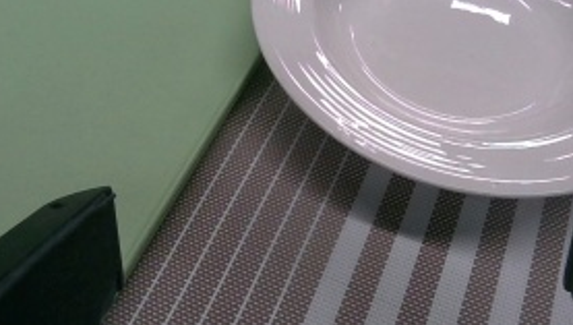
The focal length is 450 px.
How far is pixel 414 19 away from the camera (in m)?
0.245

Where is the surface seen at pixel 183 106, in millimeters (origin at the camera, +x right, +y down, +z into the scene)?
(-52, -28, 230)

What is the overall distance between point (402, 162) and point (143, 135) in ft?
0.411

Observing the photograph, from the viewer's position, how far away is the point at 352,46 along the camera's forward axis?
0.235 metres

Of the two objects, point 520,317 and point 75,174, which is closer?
point 520,317

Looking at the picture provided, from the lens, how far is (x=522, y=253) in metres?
0.188

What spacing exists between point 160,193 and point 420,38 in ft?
0.510

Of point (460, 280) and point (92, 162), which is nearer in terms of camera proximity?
point (460, 280)

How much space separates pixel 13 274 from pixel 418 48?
218 millimetres

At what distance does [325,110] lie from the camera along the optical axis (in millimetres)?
188

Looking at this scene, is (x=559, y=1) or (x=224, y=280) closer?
(x=224, y=280)

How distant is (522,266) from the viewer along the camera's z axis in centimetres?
18.5

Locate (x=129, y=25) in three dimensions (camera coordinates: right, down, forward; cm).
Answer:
(-8.8, -7.7, 25.8)

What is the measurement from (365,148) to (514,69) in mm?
108

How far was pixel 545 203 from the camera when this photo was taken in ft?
0.655

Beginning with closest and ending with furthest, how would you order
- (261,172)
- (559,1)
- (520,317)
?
(520,317) < (261,172) < (559,1)

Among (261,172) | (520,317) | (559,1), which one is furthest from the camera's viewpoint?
(559,1)

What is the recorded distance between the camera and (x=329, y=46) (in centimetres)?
22.2

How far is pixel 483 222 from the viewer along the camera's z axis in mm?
195

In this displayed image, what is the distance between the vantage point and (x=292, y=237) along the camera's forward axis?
0.194 meters

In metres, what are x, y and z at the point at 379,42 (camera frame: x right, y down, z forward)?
(0.049, -0.063, 0.237)

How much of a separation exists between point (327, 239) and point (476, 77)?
11.5cm

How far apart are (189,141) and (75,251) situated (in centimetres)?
15.0
